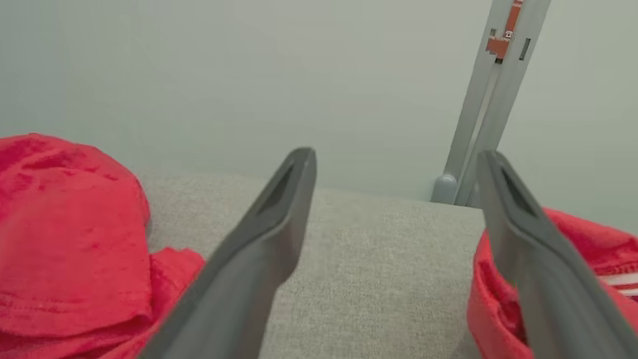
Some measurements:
distance camera the spot at pixel (467, 189)
(in centimeters)

70.4 centimetres

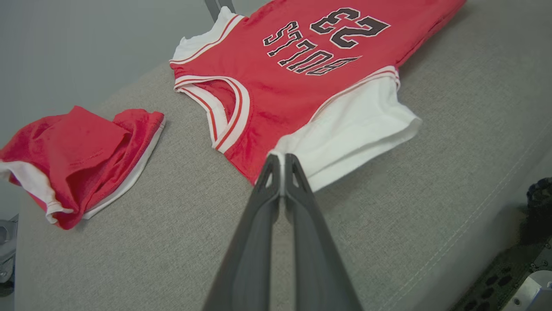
distance camera the spot at pixel (75, 192)
(in centimeters)

23.2 centimetres

